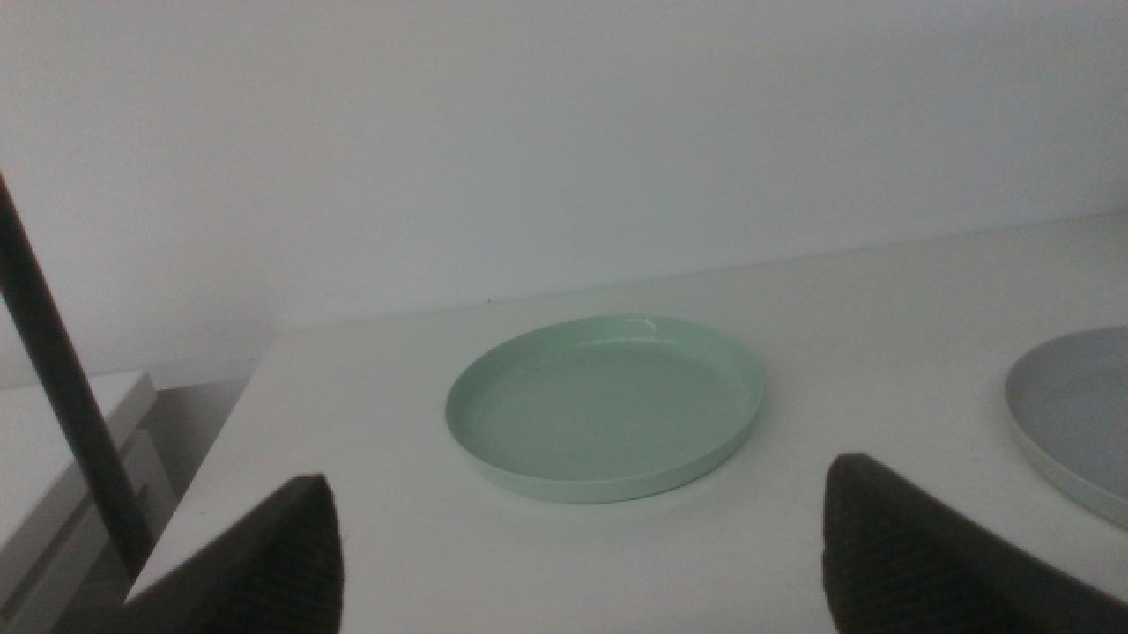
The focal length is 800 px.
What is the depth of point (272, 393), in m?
0.548
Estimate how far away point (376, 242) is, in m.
0.609
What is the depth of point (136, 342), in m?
0.636
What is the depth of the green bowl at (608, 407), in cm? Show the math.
Actual size ≈ 17.8 cm
Opposite edges: (445, 409), (760, 409)
Size in the image = 760 − 445 = 315 px
Distance = focal length × actual size ÷ size in the image = 800 × 17.8 ÷ 315 = 45.2 cm
